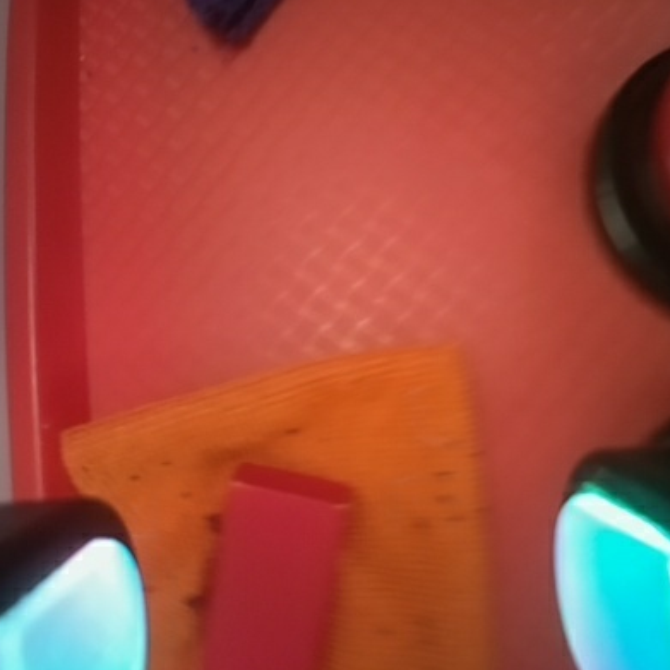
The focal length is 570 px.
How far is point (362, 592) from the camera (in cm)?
14.1
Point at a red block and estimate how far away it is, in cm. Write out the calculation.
Location: (287, 520)
Edges: (212, 597), (332, 618)
Apparent span = √((332 - 212)² + (618 - 597)²) = 122 px
Physical span ≈ 3.0 cm
Distance from the camera = focal length × physical span / apparent span = 570 × 3.0 / 122 = 14.0 cm
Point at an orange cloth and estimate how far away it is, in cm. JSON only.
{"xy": [377, 422], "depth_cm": 14.6}
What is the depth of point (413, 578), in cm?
14.1
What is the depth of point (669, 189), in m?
0.13
